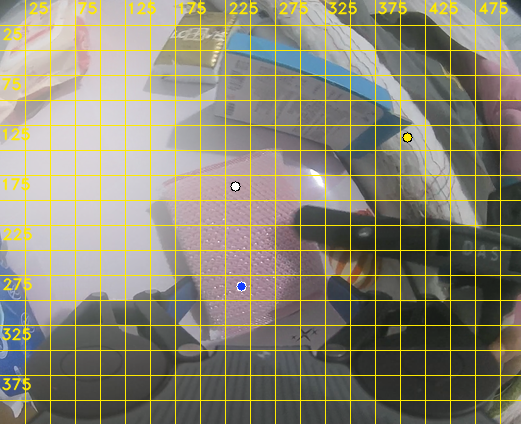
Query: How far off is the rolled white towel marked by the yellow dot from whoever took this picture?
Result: 0.169 m
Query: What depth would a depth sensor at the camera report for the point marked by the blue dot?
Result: 0.131 m
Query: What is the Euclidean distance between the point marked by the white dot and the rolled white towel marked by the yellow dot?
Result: 0.149 m
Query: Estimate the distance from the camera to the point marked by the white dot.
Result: 0.140 m
